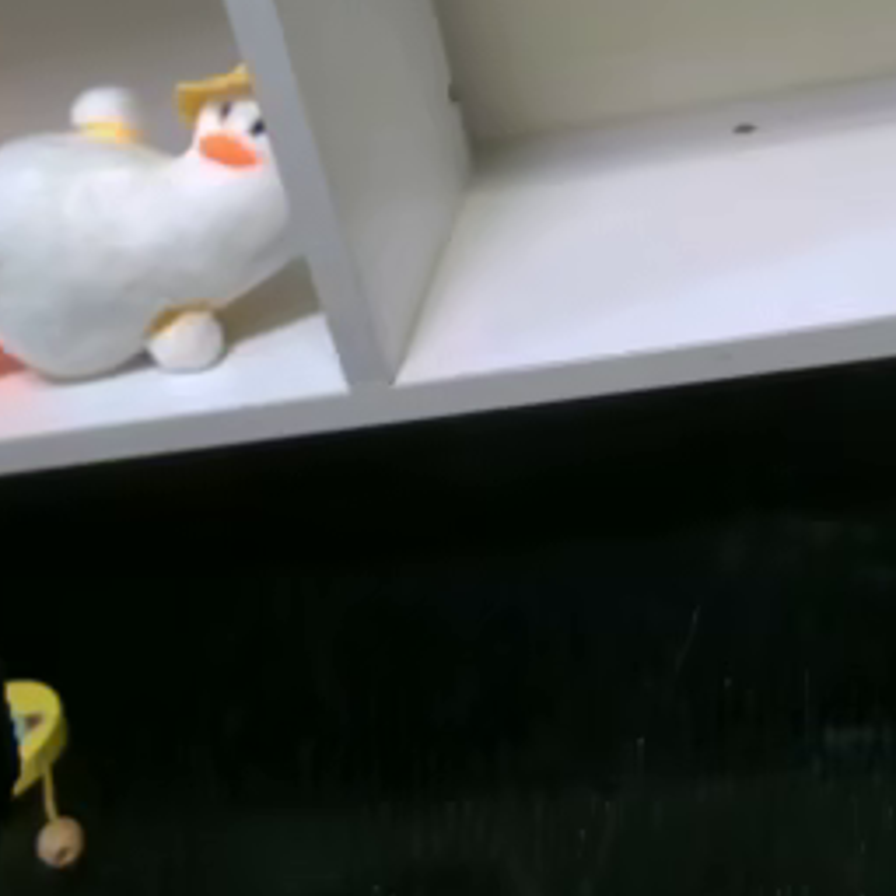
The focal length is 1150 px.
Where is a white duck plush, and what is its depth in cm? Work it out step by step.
Pixel: (117, 236)
Edge pixels: (39, 136), (73, 375)
Size in the image = sqrt((73 - 39)^2 + (375 - 136)^2) = 241 px
Actual size: about 7.5 cm
Depth = focal length * actual size / size in the image = 1150 * 7.5 / 241 = 35.8 cm
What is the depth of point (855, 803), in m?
0.282
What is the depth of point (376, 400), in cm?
32.6
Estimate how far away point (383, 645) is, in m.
0.362
